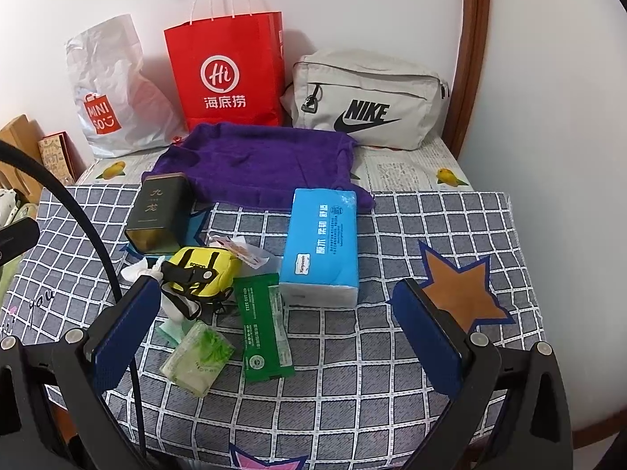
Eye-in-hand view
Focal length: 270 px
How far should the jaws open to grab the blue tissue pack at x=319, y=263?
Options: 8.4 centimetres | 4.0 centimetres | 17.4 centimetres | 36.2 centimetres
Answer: 8.4 centimetres
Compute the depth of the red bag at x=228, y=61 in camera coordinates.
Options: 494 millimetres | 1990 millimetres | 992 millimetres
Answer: 494 millimetres
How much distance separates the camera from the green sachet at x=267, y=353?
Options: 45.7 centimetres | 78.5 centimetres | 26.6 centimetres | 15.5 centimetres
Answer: 26.6 centimetres
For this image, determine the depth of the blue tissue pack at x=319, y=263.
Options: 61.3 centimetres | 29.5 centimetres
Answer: 29.5 centimetres
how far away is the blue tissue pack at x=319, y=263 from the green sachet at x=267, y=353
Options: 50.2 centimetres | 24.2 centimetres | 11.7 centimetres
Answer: 11.7 centimetres
